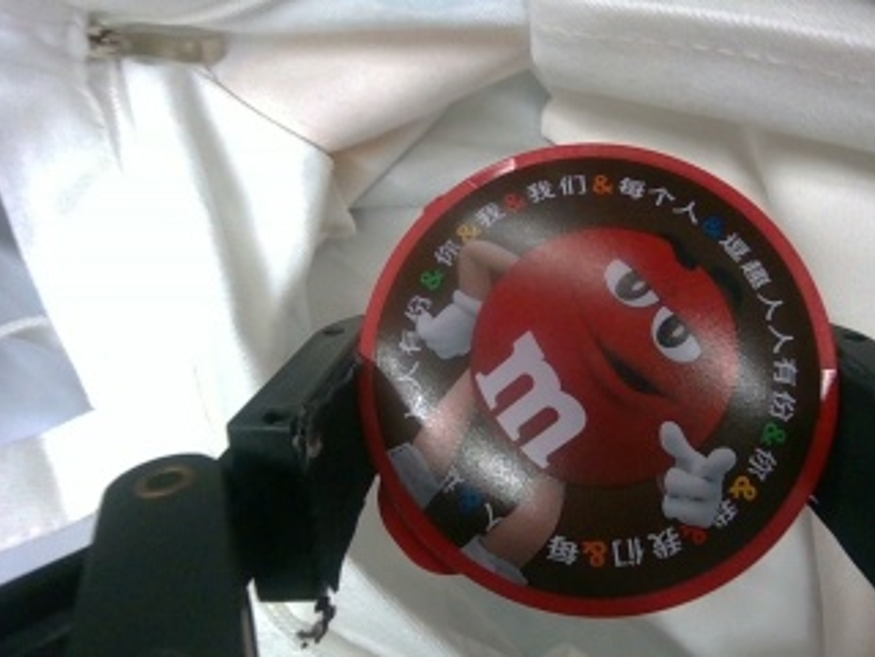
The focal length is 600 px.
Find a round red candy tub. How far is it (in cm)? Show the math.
Position in the image: (600, 376)
Opposite edges: (365, 380), (835, 380)
Apparent size = 835 - 365 = 470 px
Physical size ≈ 6.6 cm
Depth = focal length × physical size / apparent size = 600 × 6.6 / 470 = 8.4 cm
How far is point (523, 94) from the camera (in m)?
0.23
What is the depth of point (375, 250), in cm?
22.0
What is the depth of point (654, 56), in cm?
13.6
